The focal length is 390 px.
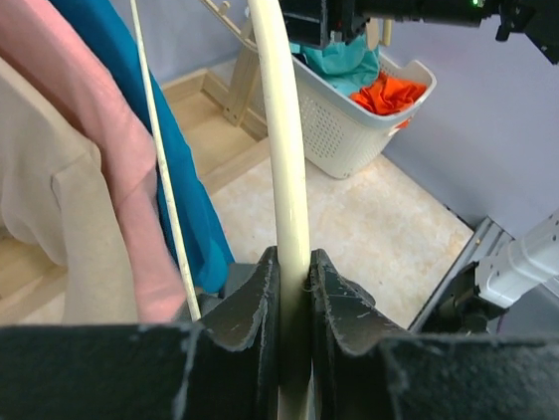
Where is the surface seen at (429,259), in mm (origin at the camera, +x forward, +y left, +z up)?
(774, -303, -100)

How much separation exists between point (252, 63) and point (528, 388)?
73.3cm

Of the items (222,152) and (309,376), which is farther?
(222,152)

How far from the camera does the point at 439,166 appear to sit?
0.900 m

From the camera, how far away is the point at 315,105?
72.6 cm

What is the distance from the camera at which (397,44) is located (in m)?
0.827

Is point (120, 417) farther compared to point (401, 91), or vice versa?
point (401, 91)

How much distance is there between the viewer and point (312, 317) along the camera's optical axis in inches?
4.60

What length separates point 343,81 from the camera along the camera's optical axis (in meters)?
0.880

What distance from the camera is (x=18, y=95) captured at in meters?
0.218

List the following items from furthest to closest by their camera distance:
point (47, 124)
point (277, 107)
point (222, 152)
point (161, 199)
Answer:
point (222, 152)
point (161, 199)
point (47, 124)
point (277, 107)

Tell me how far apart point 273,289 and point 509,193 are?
879mm

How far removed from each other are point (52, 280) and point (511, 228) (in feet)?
2.962

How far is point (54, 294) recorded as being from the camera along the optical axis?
550mm

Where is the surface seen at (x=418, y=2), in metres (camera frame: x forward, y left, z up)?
(0.309, -0.113, 0.169)

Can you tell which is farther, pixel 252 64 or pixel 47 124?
pixel 252 64

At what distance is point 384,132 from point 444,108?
0.647 ft

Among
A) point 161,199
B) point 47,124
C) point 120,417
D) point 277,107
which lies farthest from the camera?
point 161,199

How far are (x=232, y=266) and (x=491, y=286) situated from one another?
1.263 ft

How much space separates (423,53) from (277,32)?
79.4cm

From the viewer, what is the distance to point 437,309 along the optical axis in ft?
2.285

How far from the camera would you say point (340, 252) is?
2.391ft

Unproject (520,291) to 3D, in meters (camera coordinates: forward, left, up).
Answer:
(0.527, -0.338, -0.114)
